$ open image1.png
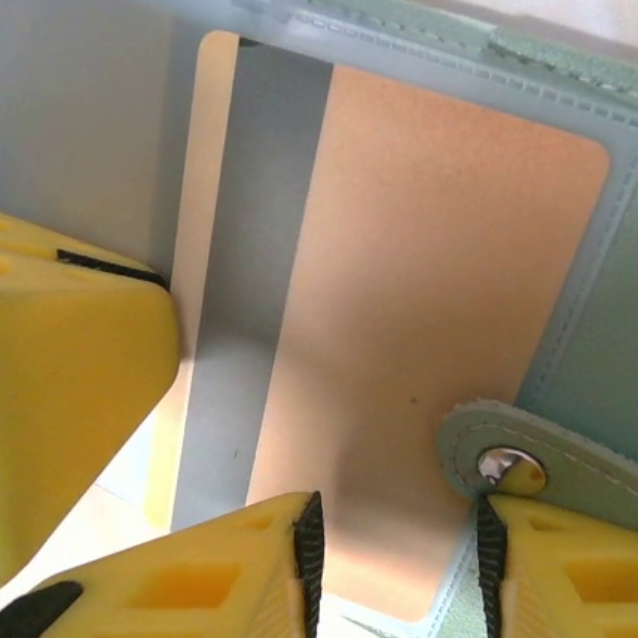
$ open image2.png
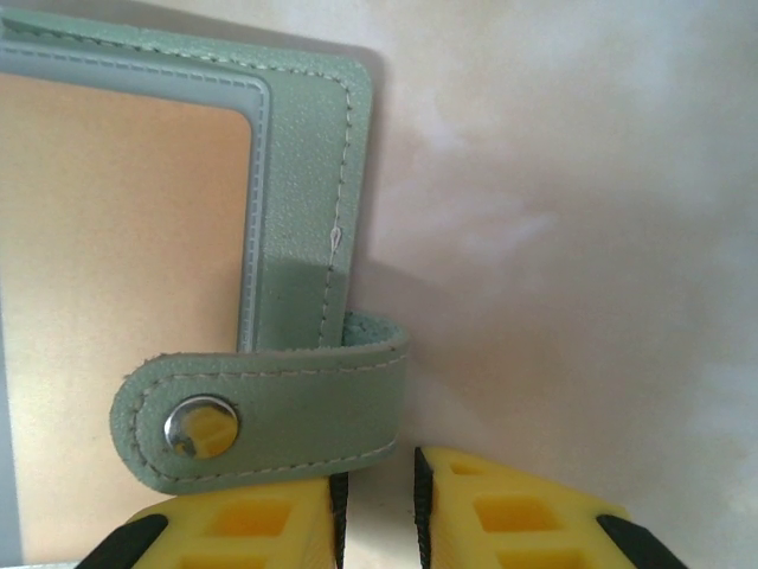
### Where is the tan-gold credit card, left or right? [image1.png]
right

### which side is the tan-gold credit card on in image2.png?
left

